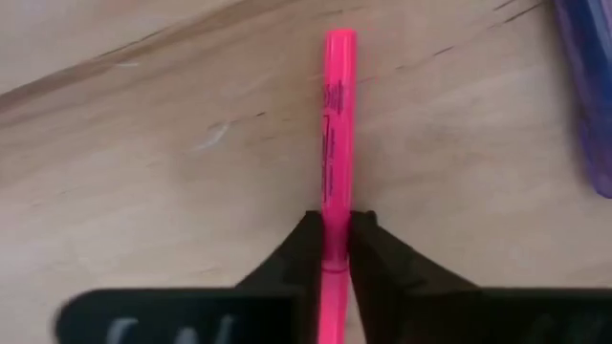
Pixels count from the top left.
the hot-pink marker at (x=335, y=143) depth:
9.3 centimetres.
